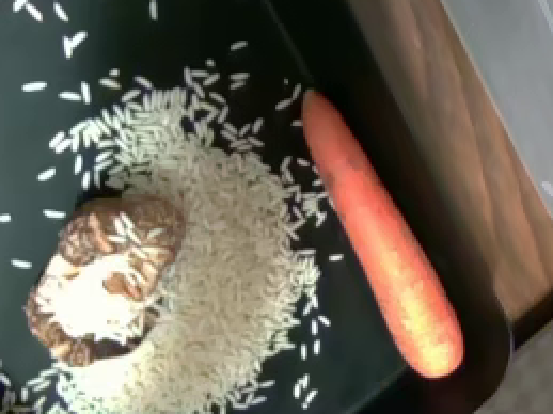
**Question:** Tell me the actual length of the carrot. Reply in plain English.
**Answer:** Probably 13.3 cm.

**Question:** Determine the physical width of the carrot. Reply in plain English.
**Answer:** Close to 2.3 cm.

